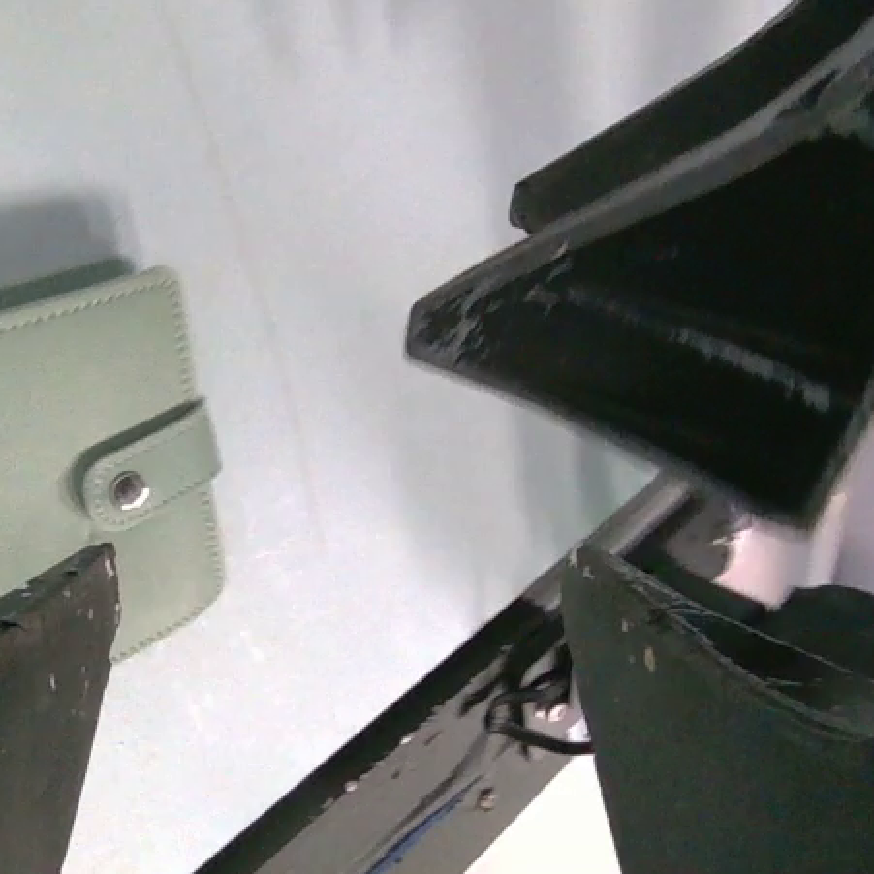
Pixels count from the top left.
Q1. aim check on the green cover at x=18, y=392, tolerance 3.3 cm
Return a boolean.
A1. False

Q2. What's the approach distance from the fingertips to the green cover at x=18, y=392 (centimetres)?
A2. About 6.4 cm.

